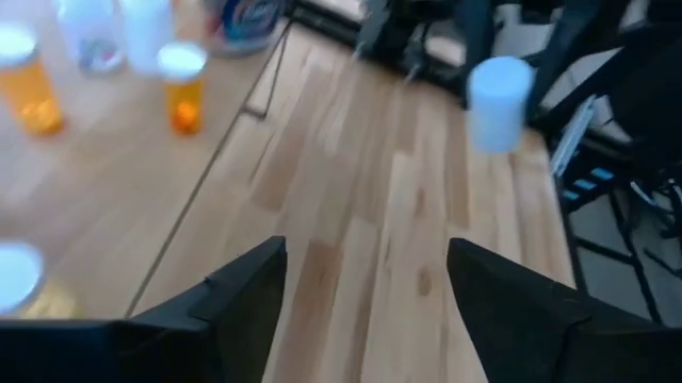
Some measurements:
Prompt: If this image were displayed mirrored, would the small orange bottle at pixel (x=183, y=56) show up on the right or left half?
Response: right

Prompt: A puck slides from the small orange bottle at pixel (x=183, y=56) horizontally toward the left border of the image. Will it go over the image's central vertical line?
Response: no

Prompt: If the right half of the photo were blacked out, could you still see the white bottle at pixel (x=143, y=25)?
Response: yes

